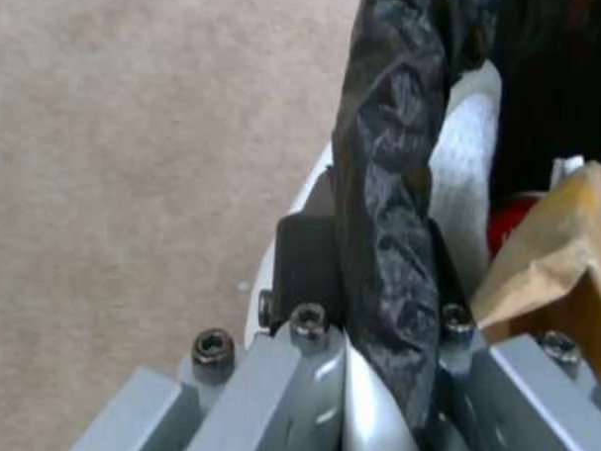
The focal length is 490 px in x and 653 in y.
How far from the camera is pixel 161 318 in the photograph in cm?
39.9

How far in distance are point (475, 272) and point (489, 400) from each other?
0.062m

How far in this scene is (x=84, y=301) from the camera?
383mm

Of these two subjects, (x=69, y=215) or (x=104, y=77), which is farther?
(x=104, y=77)

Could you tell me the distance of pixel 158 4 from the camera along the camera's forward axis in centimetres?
49.3

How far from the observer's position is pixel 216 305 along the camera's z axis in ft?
1.370

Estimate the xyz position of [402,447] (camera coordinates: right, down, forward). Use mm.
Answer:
(17, 27, 80)

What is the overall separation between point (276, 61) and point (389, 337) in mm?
465

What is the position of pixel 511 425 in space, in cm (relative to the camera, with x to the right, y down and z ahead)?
(3.4, 2.4, 7.7)

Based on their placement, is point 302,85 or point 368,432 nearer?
point 368,432

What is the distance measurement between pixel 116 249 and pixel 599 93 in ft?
1.146

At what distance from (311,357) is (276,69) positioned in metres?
0.456

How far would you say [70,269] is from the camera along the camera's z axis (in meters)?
0.387

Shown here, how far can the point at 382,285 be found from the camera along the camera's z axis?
0.086 meters

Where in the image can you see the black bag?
(396,147)

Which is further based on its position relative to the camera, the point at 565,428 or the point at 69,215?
the point at 69,215

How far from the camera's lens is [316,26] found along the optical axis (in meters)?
0.560

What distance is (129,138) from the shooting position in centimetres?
43.7
